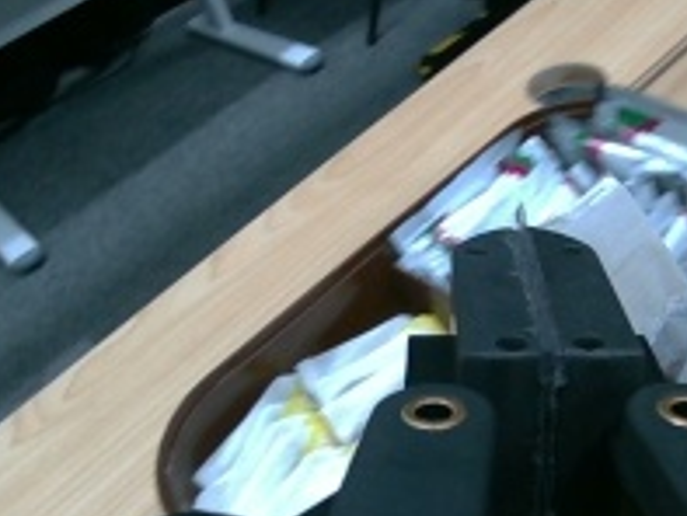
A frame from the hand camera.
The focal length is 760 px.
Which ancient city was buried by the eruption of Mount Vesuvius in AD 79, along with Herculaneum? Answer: Pompeii was buried by that eruption.
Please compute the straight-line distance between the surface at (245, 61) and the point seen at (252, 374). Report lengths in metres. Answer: 1.93 meters
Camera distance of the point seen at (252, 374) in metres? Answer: 0.29 meters
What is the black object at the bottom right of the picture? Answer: It looks like the robot's own gripper.
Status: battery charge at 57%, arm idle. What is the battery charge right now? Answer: The battery charge is at 57%.
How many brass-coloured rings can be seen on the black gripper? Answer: Two brass-coloured rings can be seen.
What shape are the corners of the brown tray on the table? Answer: The tray's corners are rounded.
